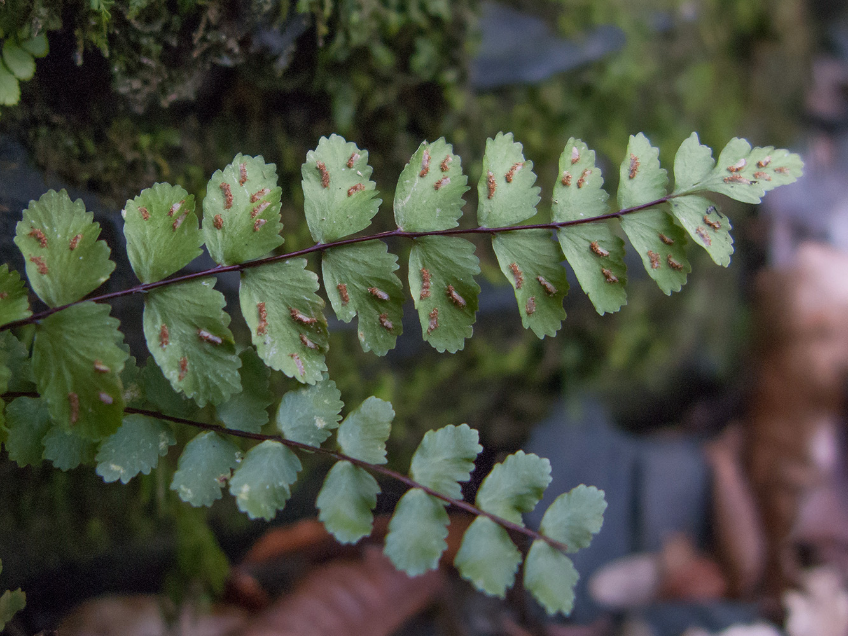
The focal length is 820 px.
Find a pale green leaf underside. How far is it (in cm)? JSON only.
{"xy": [81, 370], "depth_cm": 6.5}
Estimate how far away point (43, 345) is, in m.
0.066
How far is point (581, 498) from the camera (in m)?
0.074
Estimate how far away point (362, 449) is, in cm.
7.3
